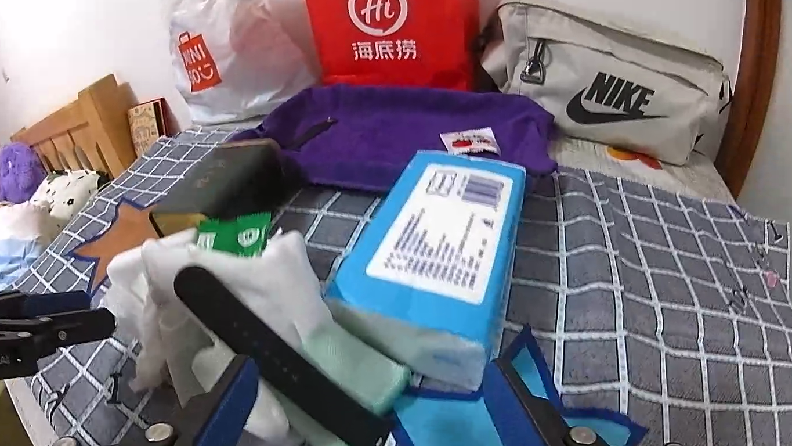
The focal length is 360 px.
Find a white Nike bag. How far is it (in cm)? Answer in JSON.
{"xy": [639, 90], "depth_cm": 30.5}
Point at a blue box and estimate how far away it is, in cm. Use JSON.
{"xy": [423, 281], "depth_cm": 18.2}
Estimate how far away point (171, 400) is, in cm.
20.8
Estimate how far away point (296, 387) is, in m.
0.16
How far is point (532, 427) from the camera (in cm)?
7.5
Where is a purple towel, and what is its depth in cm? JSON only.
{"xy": [381, 127], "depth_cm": 43.8}
